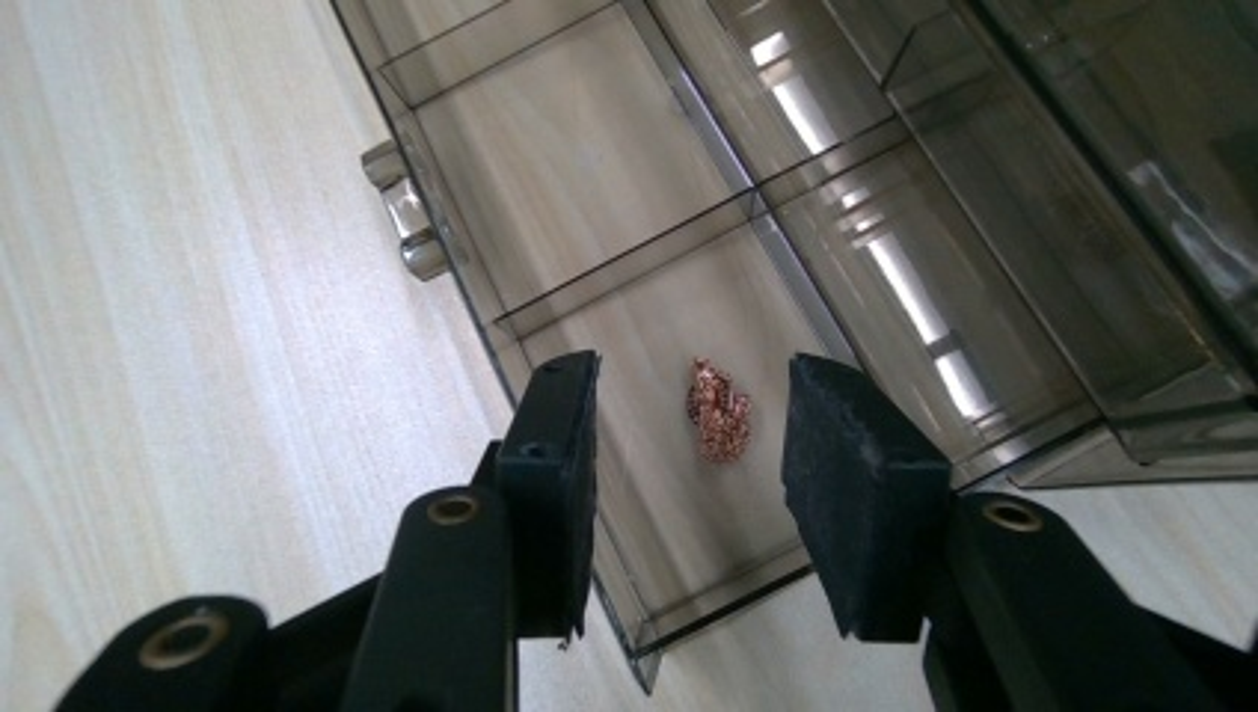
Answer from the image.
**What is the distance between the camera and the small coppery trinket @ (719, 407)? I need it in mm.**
Close to 144 millimetres.

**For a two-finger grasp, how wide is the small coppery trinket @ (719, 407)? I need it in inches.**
It measures about 0.6 inches.

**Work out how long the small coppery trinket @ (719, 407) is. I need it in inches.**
0.8 inches end to end.

